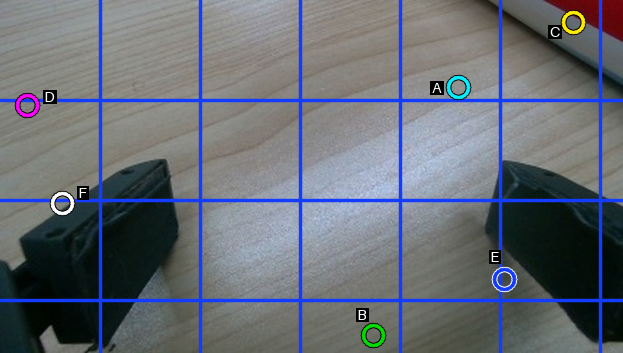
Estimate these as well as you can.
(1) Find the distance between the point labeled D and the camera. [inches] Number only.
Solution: 4.5
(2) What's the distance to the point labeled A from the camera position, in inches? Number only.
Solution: 4.7
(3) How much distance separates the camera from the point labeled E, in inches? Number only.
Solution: 3.7
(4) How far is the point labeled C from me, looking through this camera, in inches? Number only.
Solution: 4.4
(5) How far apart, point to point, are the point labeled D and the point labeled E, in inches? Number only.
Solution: 6.7
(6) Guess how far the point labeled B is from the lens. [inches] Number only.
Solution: 3.5
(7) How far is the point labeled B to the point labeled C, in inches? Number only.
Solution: 5.0
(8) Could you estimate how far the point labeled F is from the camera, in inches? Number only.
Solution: 3.9
